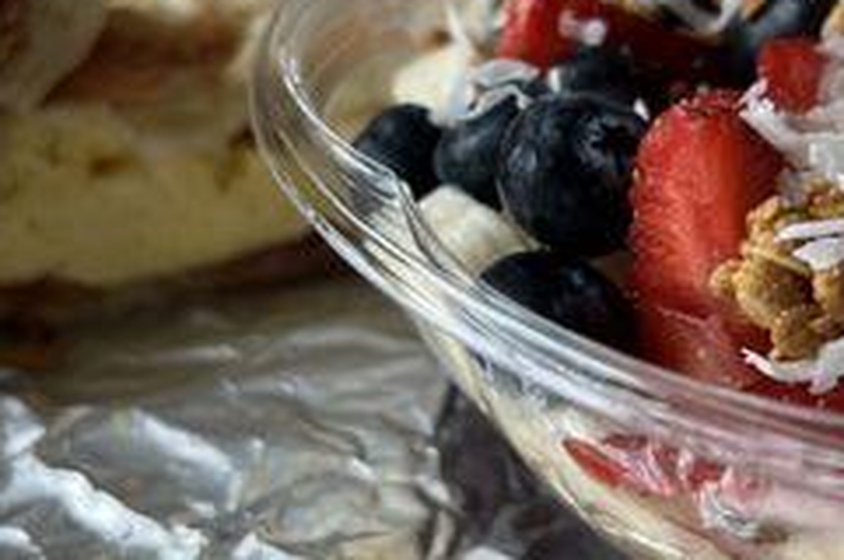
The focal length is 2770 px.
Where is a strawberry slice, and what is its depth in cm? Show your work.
Position in the image: (695, 232)
Edges: (688, 369), (705, 92)
Apparent span = √((705 − 688)² + (369 − 92)²) = 278 px
Physical span ≈ 2.7 cm
Distance = focal length × physical span ÷ apparent span = 2770 × 2.7 ÷ 278 = 26.9 cm
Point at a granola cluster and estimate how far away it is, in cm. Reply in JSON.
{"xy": [800, 285], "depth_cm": 25.7}
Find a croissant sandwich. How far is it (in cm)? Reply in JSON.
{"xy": [138, 152], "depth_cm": 34.0}
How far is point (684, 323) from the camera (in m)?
0.268
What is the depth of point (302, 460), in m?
0.322
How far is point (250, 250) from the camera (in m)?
0.353
